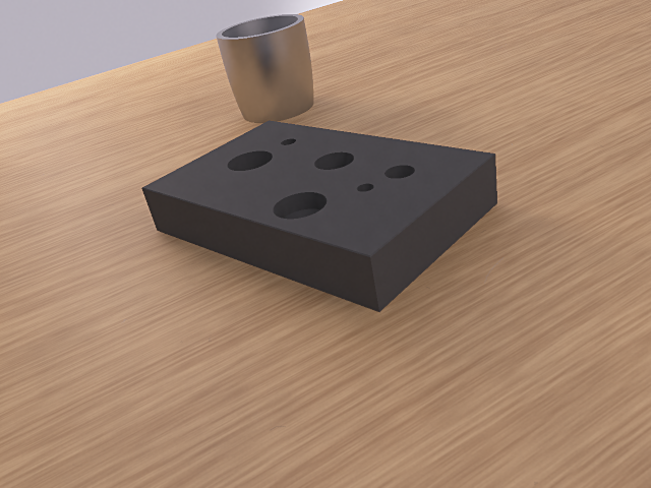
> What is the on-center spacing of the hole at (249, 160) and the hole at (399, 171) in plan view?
0.094 m
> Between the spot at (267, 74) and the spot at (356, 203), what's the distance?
0.221 m
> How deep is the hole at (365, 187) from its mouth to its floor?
0.004 m
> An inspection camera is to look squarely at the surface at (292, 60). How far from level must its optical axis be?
2 deg
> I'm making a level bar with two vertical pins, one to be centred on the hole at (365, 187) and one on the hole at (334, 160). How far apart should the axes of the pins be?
0.042 m
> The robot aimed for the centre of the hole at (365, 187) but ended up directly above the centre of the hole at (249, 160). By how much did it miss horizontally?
0.087 m
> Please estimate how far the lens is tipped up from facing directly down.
60 deg
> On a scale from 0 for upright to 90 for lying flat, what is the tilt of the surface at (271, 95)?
6 deg
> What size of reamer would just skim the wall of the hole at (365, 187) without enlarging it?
0.009 m
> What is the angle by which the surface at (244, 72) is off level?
88 deg
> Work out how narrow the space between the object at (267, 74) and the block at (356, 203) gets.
0.074 m
